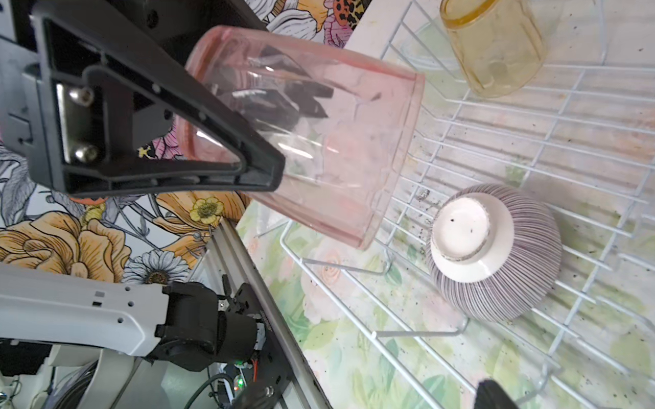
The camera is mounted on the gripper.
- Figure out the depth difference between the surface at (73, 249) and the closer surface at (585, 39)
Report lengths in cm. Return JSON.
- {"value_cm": 35.4}
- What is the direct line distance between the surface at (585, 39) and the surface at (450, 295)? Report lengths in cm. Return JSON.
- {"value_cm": 28.1}
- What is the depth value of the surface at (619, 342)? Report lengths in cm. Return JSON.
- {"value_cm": 22.0}
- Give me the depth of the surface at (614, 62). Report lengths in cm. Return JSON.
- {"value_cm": 28.8}
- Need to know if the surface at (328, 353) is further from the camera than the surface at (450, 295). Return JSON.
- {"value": true}
